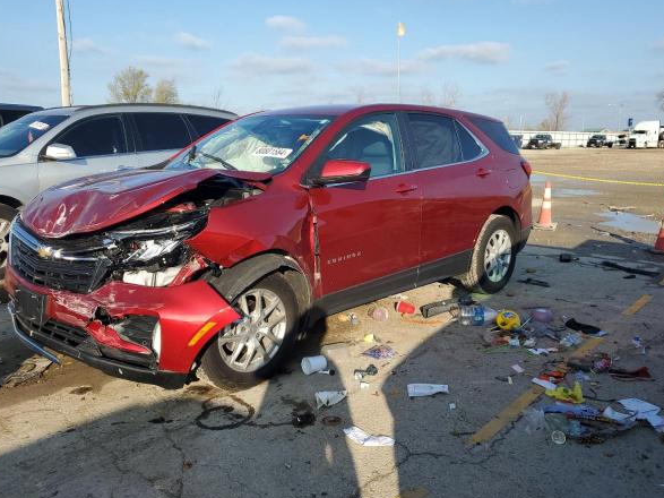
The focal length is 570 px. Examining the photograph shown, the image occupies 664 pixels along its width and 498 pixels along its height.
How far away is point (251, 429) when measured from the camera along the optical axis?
3.27 m

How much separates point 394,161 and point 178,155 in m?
1.88

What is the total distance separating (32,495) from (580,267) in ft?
21.3

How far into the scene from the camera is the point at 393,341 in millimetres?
4665

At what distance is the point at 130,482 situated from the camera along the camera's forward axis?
2.78m

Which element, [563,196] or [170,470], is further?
[563,196]

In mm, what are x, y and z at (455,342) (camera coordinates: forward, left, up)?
(4649, -1006, -761)

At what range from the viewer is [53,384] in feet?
12.6

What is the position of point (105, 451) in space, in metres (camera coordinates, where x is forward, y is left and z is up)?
(3.05, 1.21, -1.08)

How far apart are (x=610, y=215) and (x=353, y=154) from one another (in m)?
9.25

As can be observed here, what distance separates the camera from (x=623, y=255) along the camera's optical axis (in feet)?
26.2

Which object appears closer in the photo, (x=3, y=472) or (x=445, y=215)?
(x=3, y=472)

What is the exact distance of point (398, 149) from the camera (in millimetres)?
4734

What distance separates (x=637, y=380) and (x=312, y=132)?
9.46 feet

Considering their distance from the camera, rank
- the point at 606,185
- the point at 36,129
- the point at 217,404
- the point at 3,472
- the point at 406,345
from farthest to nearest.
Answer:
the point at 606,185 → the point at 36,129 → the point at 406,345 → the point at 217,404 → the point at 3,472

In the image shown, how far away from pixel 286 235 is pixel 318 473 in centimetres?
150

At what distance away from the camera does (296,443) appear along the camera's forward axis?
10.3ft

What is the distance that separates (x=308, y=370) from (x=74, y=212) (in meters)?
1.84

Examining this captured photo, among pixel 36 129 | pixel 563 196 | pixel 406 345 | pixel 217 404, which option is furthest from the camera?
pixel 563 196

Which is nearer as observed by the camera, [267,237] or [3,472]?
[3,472]

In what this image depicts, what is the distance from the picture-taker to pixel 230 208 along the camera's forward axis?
11.4ft

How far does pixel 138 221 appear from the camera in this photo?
3209 millimetres

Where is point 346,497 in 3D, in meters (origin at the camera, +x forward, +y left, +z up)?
(2.68, -0.07, -1.17)
